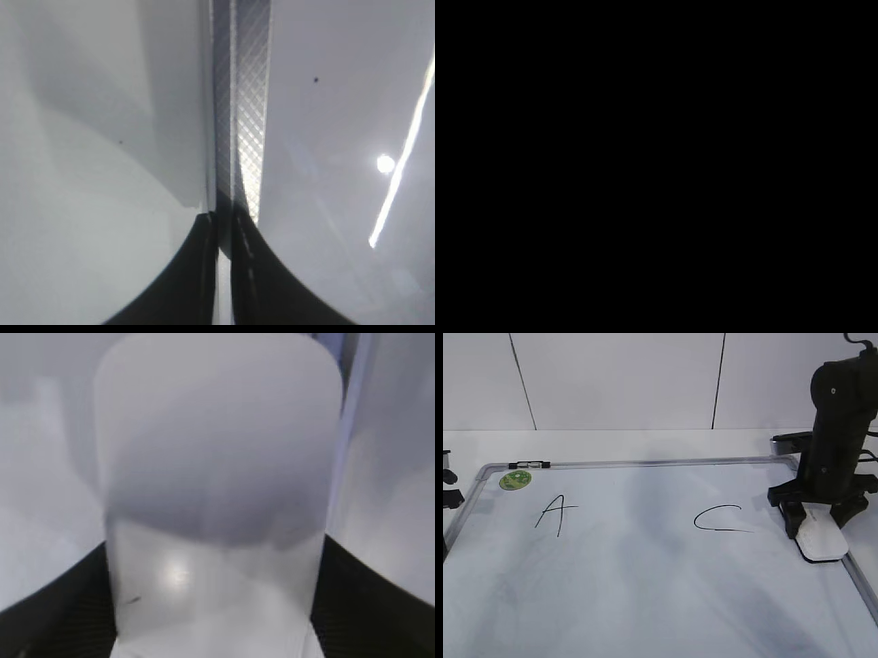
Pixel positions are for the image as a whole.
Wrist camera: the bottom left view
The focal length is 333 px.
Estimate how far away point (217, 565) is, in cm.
9.9
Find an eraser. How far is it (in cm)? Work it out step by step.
Location: (217, 469)
Endpoints: (104, 495), (329, 495)
Span in pixels = 329 - 104 = 225 px
Actual span: about 6.1 cm
Distance = focal length * actual span / span in pixels = 333 * 6.1 / 225 = 9.0 cm
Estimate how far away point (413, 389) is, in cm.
12.3
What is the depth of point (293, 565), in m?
0.100
